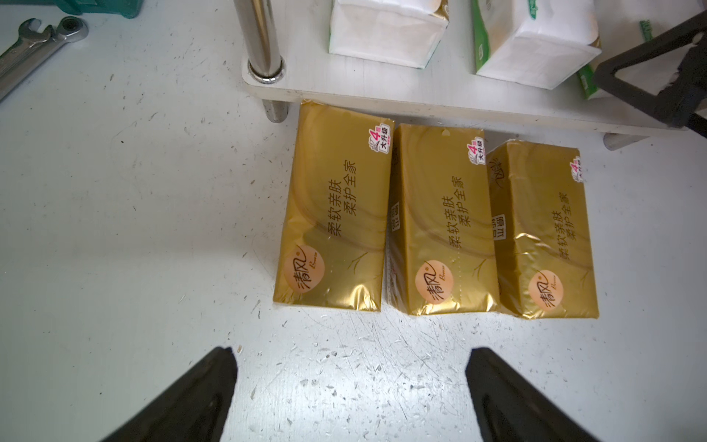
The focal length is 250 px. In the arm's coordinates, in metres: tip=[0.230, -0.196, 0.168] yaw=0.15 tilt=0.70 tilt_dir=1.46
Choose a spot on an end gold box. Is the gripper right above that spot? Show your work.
End gold box: at (536, 185)
Where the gripper would land: (319, 308)
Offset right in the image ~ 0.192 m
Offset up in the image ~ 0.105 m
Image right, in the arm's axes = (cos(yaw), sin(yaw)) = (cos(0.15), sin(0.15)) = (0.989, 0.149)
Image up, in the arm's axes = (-sin(yaw), cos(yaw)) = (-0.149, 0.989)
Move = offset right * image right + offset up * image up = 0.192 * (0.989, 0.149) + 0.105 * (-0.149, 0.989) = (0.174, 0.132) m
Goal = tip + move = (0.230, -0.196) + (0.174, 0.132) = (0.404, -0.064) m
Distance to move = sqrt(0.174**2 + 0.132**2) = 0.218 m
Lined up (within 0.02 m)? 0.218 >= 0.02, so no
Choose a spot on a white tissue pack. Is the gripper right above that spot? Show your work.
White tissue pack: at (389, 31)
Where the gripper would land: (319, 308)
Offset right in the image ~ 0.044 m
Offset up in the image ~ 0.208 m
Image right, in the arm's axes = (cos(yaw), sin(yaw)) = (cos(0.15), sin(0.15)) = (0.989, 0.149)
Image up, in the arm's axes = (-sin(yaw), cos(yaw)) = (-0.149, 0.989)
Move = offset right * image right + offset up * image up = 0.044 * (0.989, 0.149) + 0.208 * (-0.149, 0.989) = (0.013, 0.212) m
Goal = tip + move = (0.230, -0.196) + (0.013, 0.212) = (0.243, 0.016) m
Distance to move = sqrt(0.013**2 + 0.212**2) = 0.212 m
Lined up (within 0.02 m)? 0.212 >= 0.02, so no
